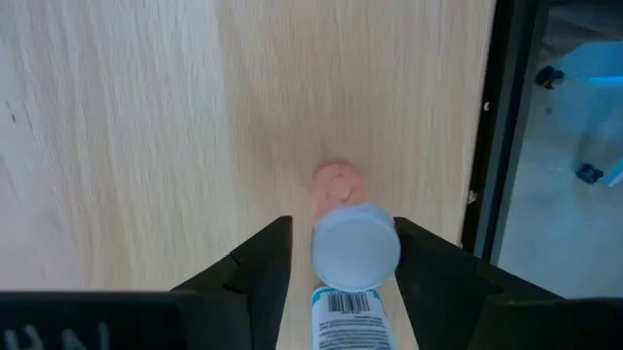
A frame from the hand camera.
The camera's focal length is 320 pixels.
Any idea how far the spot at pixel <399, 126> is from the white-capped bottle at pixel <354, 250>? About 76 mm apart.
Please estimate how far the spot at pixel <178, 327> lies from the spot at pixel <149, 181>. I'd say 132 mm.
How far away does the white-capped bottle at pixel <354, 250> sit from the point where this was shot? 92 mm or so.
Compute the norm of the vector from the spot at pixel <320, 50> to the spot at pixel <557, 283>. About 1531 mm.
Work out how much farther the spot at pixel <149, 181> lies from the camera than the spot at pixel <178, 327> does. Roughly 114 mm.
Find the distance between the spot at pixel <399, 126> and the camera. Its depth is about 147 mm.
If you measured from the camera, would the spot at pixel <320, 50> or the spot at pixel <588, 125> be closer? Closer: the spot at pixel <320, 50>
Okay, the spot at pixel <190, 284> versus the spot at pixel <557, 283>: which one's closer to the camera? I'd say the spot at pixel <190, 284>.
